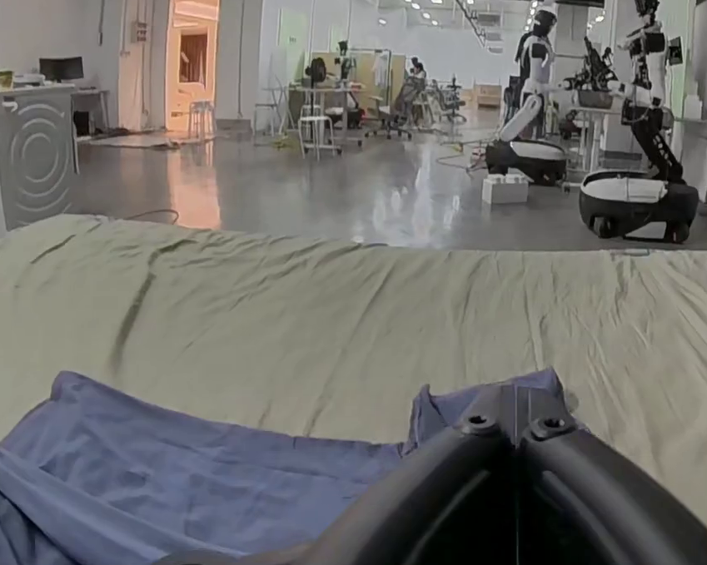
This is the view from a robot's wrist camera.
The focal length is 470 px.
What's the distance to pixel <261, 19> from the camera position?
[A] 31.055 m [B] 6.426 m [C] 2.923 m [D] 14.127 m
[B] 6.426 m
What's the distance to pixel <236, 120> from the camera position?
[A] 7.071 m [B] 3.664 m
[A] 7.071 m
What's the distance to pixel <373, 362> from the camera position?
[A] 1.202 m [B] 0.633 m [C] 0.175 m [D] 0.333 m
[B] 0.633 m
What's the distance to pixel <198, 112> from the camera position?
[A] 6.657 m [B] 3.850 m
[A] 6.657 m
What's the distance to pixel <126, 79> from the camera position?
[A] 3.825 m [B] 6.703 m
[B] 6.703 m
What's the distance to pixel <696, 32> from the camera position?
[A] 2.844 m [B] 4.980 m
[A] 2.844 m
